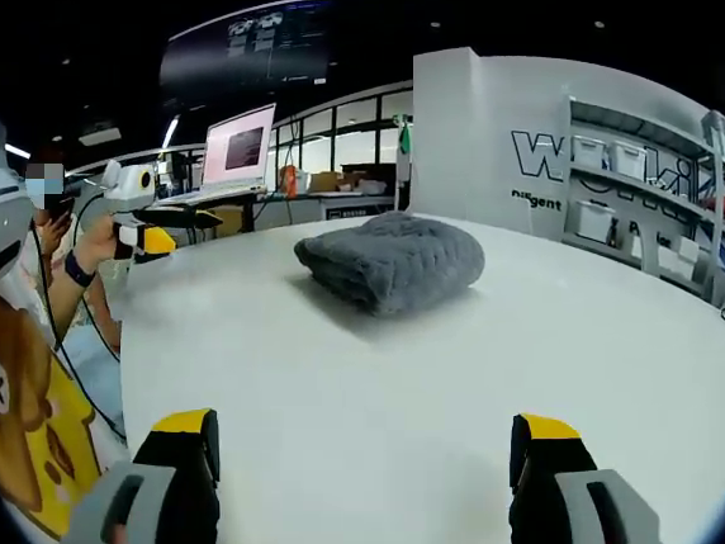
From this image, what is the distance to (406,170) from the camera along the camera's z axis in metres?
2.497

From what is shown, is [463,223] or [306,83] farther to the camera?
[463,223]

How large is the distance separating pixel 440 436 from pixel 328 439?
0.221 feet

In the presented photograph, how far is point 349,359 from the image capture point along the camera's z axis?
0.694 ft

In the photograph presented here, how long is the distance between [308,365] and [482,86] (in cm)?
291.0

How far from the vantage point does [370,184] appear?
278.1 cm

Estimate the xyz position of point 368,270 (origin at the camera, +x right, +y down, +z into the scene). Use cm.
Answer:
(0.5, -0.1, 25.7)

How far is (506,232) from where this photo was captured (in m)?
0.903

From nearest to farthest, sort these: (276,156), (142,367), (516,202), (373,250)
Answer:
(142,367) → (373,250) → (516,202) → (276,156)

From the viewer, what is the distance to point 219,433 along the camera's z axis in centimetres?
12.7

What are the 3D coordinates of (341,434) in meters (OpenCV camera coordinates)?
(-0.013, 0.097, 0.138)

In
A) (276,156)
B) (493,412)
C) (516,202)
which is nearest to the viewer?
(493,412)

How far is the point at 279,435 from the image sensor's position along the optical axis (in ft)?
0.438

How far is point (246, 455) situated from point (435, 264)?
0.255 metres

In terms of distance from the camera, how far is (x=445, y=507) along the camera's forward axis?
8.8 centimetres

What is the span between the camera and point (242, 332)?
24.2 centimetres

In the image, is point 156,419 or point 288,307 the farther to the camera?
point 288,307

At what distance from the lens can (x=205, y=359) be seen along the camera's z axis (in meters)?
0.196

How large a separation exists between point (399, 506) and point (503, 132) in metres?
2.744

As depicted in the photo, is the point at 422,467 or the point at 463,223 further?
the point at 463,223

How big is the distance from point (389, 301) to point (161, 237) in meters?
0.262

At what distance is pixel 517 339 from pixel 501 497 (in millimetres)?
179

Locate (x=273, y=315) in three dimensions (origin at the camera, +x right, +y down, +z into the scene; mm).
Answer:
(-98, 47, 280)
